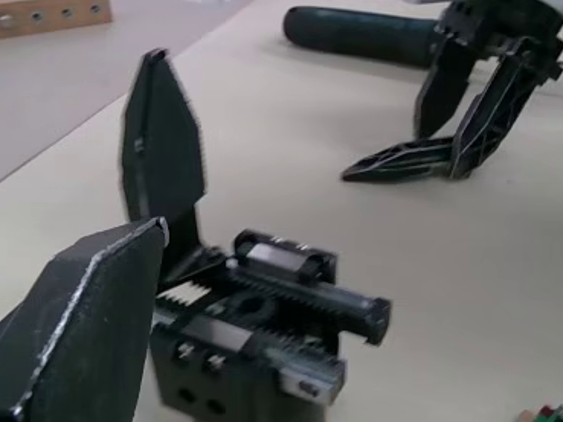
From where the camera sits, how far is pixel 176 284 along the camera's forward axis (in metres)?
0.20

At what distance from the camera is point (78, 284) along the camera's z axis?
0.243 ft

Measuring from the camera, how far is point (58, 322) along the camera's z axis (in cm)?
6.8

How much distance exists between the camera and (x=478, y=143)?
1.091 ft

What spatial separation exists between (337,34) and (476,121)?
22.7cm

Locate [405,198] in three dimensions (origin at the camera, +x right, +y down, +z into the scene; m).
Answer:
(0.071, -0.007, 0.342)

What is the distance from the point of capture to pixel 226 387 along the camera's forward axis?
0.555ft

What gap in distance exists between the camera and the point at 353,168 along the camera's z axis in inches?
14.08

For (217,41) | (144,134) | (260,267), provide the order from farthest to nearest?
(217,41) > (260,267) > (144,134)

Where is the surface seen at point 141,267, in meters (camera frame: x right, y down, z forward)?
(-0.021, 0.008, 0.091)

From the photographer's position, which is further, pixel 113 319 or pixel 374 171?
pixel 374 171

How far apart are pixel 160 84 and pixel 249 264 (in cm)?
7.0

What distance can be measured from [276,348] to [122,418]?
93 mm

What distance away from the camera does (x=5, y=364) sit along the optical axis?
65mm

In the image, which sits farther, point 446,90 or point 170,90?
point 446,90

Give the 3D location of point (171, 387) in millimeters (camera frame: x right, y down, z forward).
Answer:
(-32, 52, 180)

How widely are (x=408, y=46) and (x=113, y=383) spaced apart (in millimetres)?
460

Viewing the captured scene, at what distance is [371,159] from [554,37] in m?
0.12

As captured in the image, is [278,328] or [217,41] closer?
[278,328]

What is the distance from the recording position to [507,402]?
0.23 m

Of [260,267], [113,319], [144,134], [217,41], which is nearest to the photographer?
[113,319]

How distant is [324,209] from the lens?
0.34m

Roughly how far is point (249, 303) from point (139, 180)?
0.180 ft
